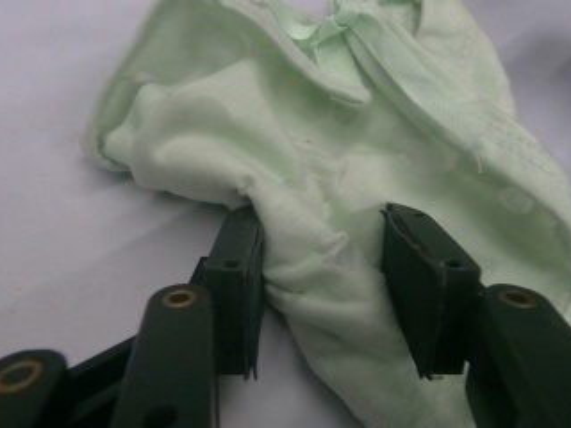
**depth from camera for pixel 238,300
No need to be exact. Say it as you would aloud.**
seven centimetres

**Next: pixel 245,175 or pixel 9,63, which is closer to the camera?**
pixel 245,175

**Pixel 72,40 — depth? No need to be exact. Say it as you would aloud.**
thirteen centimetres

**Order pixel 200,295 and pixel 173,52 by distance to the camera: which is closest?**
pixel 200,295

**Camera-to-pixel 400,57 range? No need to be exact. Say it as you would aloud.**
ten centimetres

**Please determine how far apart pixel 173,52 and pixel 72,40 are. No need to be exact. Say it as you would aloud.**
six centimetres

